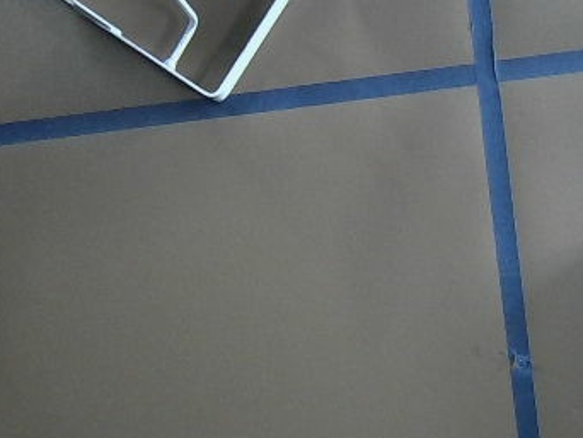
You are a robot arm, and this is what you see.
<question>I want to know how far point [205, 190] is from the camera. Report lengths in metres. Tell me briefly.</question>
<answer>From the lens, point [205, 190] is about 0.373 m away.</answer>
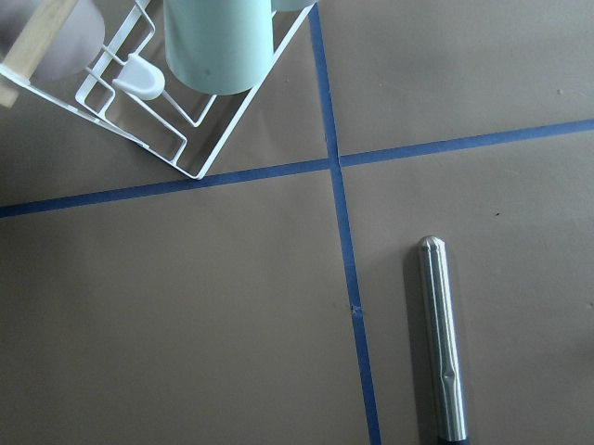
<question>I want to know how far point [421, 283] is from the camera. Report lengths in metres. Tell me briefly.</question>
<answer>From the lens, point [421, 283] is about 0.380 m away.</answer>
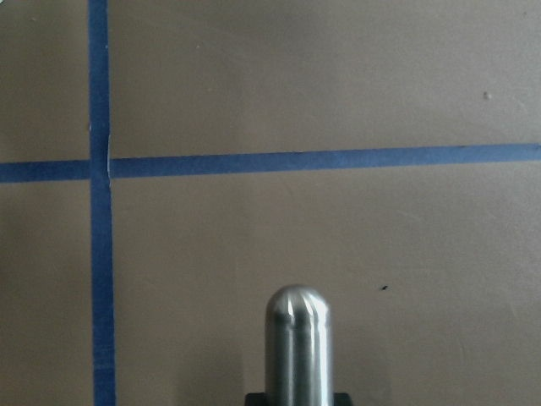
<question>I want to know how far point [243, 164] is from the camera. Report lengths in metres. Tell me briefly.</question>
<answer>From the lens, point [243, 164] is about 0.199 m away.</answer>
